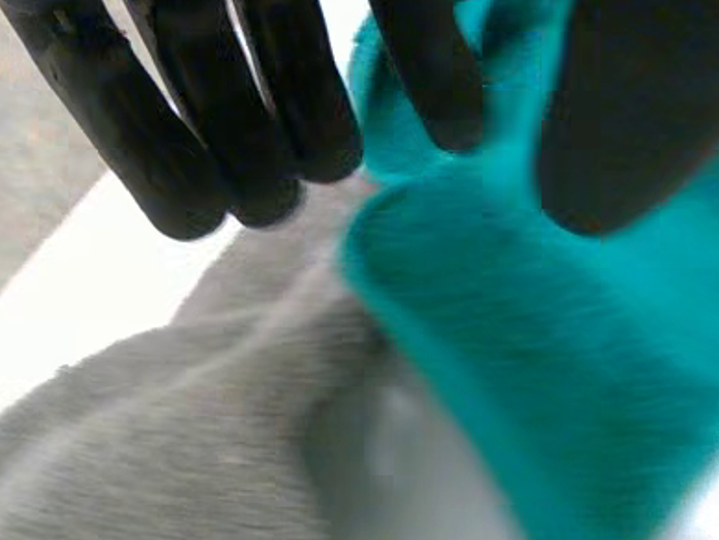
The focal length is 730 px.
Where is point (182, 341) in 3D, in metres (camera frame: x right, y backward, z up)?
(-0.065, -0.268, -0.026)

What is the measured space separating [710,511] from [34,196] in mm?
565

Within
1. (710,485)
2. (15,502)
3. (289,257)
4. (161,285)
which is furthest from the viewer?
(161,285)

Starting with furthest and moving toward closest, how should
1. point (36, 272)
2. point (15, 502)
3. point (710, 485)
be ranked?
point (36, 272), point (15, 502), point (710, 485)

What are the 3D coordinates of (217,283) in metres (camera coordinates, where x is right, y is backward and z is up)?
(-0.059, -0.304, -0.006)

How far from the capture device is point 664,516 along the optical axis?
0.158m

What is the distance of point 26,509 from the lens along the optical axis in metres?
0.195

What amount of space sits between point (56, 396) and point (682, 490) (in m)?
0.220

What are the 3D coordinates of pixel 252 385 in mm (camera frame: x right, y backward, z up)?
(-28, -194, -31)

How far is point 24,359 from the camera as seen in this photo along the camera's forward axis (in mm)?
485

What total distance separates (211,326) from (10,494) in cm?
9.0

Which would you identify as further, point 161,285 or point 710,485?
point 161,285

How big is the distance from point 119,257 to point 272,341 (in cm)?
31.0

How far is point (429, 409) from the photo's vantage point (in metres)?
0.217

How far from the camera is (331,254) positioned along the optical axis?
27.2 centimetres

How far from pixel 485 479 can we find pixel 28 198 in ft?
1.674

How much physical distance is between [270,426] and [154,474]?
3.2 cm

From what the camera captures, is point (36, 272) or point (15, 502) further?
point (36, 272)

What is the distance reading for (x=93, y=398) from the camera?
26.8cm

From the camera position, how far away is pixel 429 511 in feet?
0.648

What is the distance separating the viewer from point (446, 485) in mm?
199

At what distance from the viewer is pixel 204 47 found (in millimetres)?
124

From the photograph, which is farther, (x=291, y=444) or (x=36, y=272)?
(x=36, y=272)
